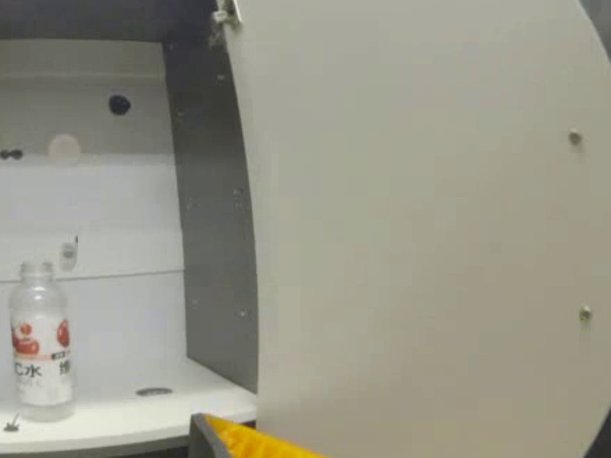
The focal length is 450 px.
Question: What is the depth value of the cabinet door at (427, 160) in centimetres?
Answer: Approximately 31.8 centimetres.

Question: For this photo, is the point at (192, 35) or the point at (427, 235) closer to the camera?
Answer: The point at (427, 235).

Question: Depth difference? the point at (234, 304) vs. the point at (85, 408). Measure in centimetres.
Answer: Approximately 12.1 centimetres.

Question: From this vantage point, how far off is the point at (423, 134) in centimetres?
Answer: Approximately 31.7 centimetres.

